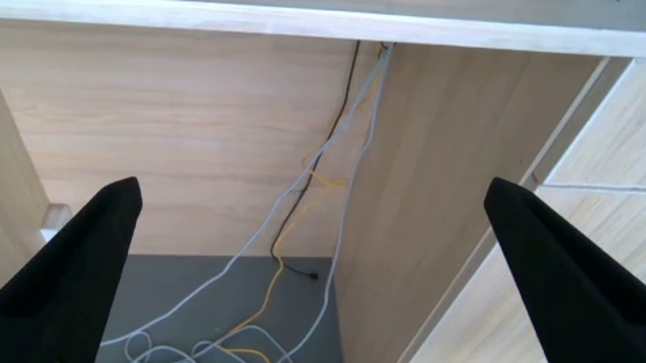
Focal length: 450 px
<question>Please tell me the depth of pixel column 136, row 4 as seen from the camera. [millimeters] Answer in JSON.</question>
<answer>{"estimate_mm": 238}</answer>
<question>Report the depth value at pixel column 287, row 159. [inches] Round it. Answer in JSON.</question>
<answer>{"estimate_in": 41}</answer>
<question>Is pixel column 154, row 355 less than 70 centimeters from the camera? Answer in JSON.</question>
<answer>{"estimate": false}</answer>
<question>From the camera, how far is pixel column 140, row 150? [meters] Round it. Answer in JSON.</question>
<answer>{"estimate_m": 1.00}</answer>
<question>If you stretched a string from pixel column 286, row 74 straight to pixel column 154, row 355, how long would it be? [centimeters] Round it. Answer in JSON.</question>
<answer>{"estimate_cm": 74}</answer>
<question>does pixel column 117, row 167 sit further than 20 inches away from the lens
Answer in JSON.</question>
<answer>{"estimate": true}</answer>
